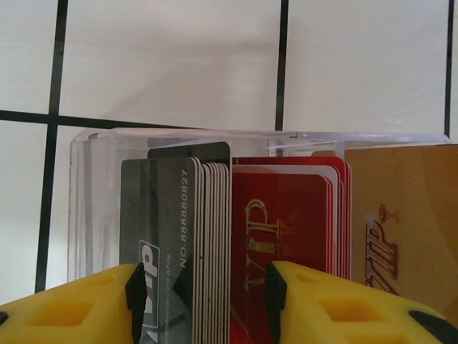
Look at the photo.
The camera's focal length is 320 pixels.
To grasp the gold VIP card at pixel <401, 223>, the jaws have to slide right.
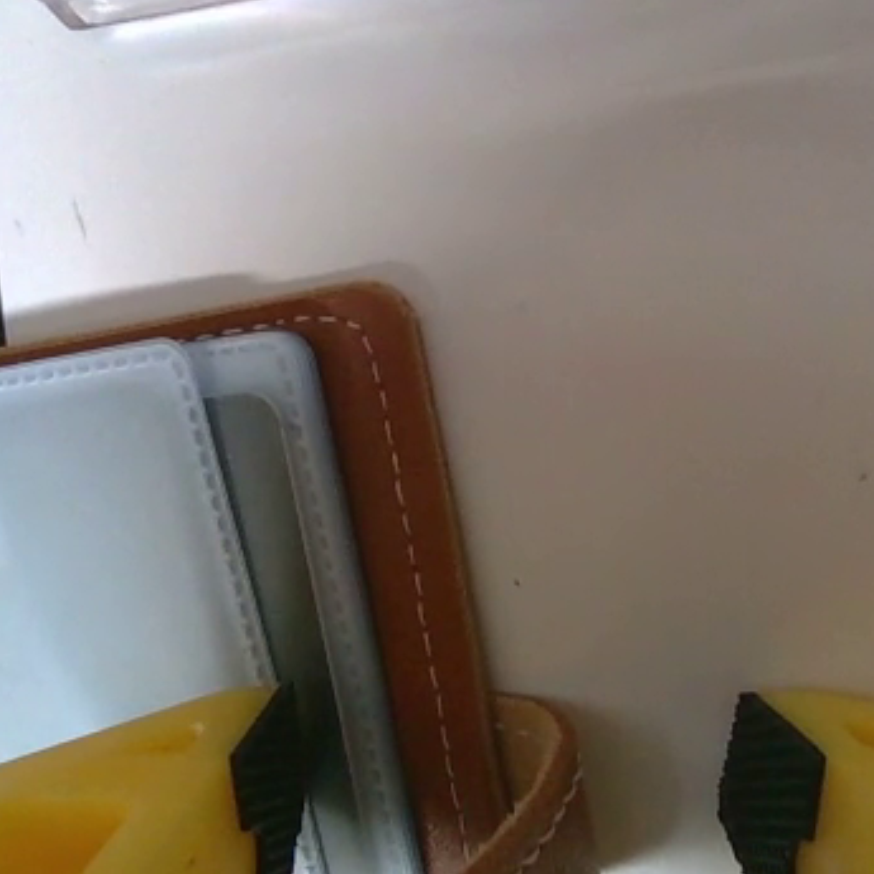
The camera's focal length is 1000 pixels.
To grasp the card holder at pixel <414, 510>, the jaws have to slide left.
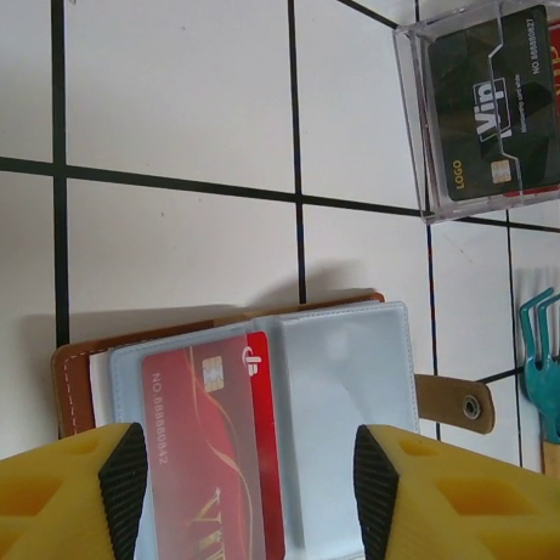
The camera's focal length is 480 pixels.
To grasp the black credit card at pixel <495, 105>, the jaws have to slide right.
